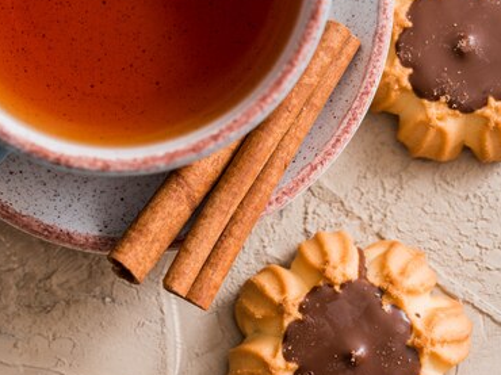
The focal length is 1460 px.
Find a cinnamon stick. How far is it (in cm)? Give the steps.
Position in the image: (272, 168)
Endpoints: (197, 303), (348, 33)
Size in pixels = √((348 - 197)² + (303 - 33)²) = 309 px
Physical size ≈ 7.7 cm
Distance from the camera = focal length · physical size / size in pixels = 1460 · 7.7 / 309 = 36.4 cm
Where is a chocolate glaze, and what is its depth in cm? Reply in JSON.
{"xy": [351, 348], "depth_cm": 39.4}
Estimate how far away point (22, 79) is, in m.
0.335
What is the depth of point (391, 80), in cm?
40.1
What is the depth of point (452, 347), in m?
0.405
